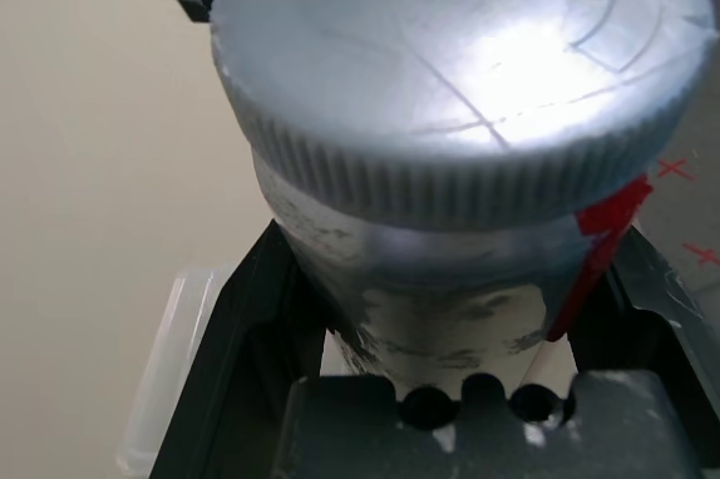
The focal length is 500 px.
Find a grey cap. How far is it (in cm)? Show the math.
Position in the image: (467, 53)
Edges: (216, 60), (710, 45)
Apparent span = √((710 - 216)² + (60 - 45)²) = 494 px
Physical span ≈ 5.7 cm
Depth = focal length × physical span / apparent span = 500 × 5.7 / 494 = 5.8 cm
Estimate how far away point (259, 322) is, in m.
0.079
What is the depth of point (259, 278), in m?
0.088
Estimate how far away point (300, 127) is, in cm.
5.3
